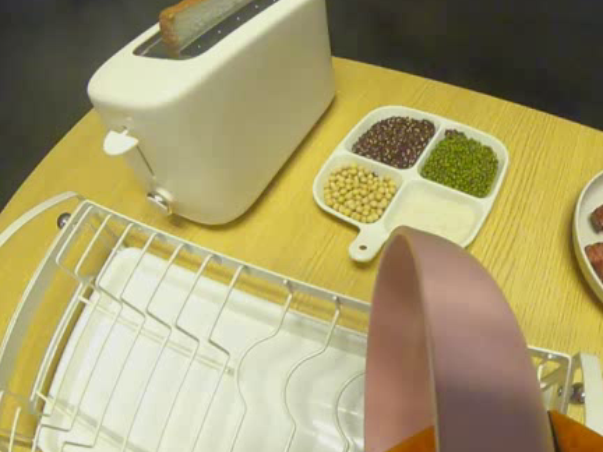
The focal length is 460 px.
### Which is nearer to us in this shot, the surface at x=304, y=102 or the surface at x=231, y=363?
The surface at x=231, y=363

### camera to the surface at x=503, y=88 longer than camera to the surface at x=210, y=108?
Yes

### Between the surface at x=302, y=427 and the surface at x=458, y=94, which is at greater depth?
The surface at x=458, y=94

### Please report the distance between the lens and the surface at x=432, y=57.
532 mm

